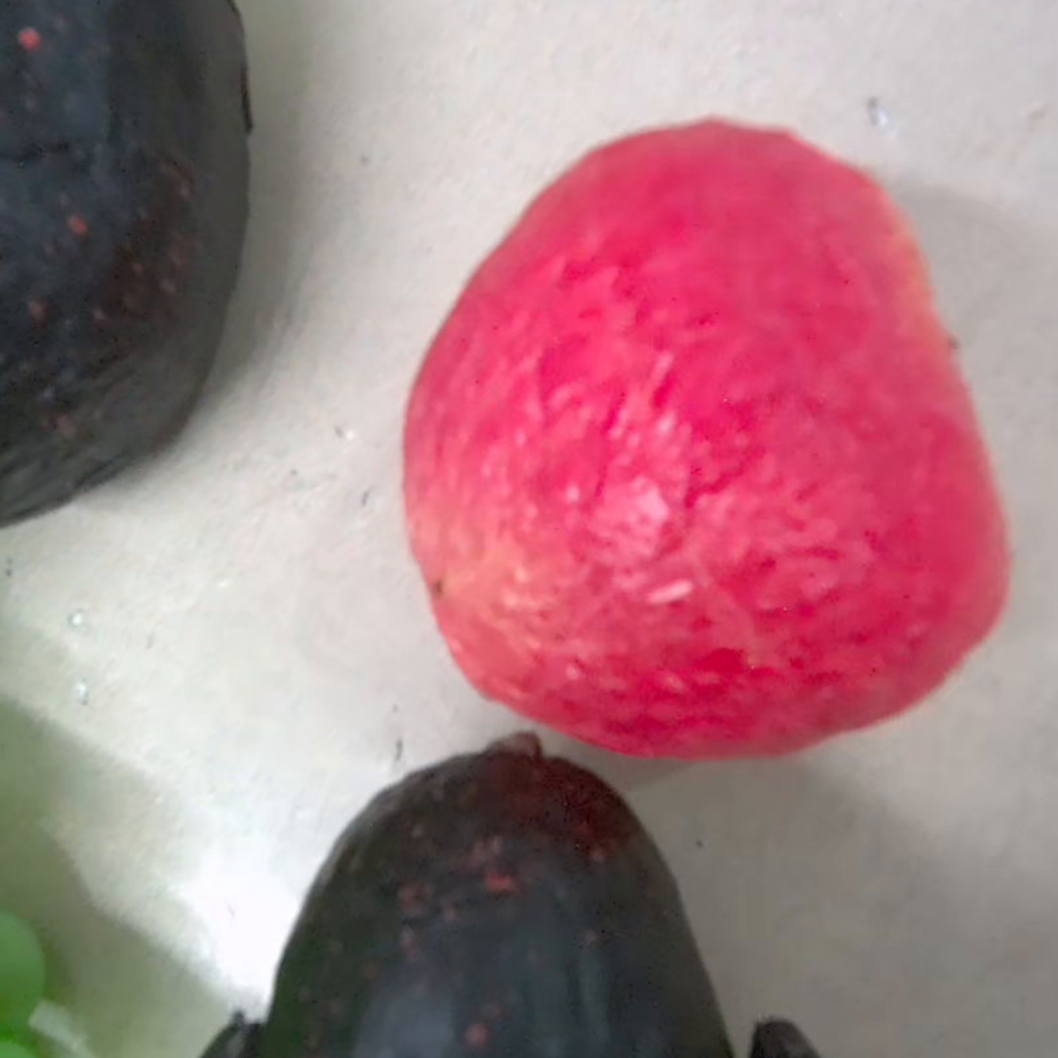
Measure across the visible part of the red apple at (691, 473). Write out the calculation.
Actual span ≈ 5.6 cm
Opposite edges: (586, 157), (784, 752)
Span in the image = √((784 − 586)² + (752 − 157)²) = 627 px
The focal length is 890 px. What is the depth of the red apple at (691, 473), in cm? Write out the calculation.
Distance from the camera = focal length × actual span / span in the image = 890 × 5.6 / 627 = 7.9 cm
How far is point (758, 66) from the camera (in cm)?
12.7
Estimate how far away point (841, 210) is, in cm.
8.1
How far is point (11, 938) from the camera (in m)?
0.13
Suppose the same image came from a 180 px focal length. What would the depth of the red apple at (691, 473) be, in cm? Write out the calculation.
Distance from the camera = focal length × actual span / span in the image = 180 × 5.6 / 627 = 1.6 cm
